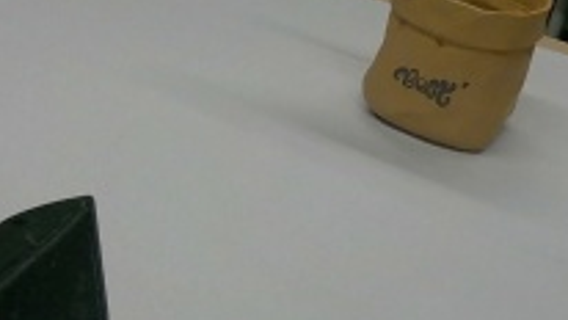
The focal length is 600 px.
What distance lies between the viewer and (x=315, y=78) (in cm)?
36.5

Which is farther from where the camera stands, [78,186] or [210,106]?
[210,106]

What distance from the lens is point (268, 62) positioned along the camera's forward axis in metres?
0.38

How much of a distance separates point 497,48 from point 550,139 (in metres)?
0.08

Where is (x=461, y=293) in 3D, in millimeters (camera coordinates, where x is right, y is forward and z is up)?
(69, 225, -52)

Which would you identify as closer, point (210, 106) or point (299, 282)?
point (299, 282)

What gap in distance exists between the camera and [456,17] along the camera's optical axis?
0.27 meters

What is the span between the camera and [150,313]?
0.21 m

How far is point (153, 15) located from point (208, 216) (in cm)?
21.6

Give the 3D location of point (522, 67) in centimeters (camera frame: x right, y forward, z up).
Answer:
(11.8, 28.7, 4.6)

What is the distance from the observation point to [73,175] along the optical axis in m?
0.27

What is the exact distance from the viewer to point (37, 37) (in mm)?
379

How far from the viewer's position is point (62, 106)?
1.037 feet

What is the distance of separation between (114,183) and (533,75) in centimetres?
28.1

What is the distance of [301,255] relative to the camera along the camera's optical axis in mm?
238

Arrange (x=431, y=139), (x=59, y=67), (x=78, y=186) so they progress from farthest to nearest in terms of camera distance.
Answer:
(x=59, y=67), (x=431, y=139), (x=78, y=186)

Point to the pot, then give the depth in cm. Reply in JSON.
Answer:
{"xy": [453, 56], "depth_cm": 28.1}

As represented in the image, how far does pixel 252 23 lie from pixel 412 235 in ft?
0.75
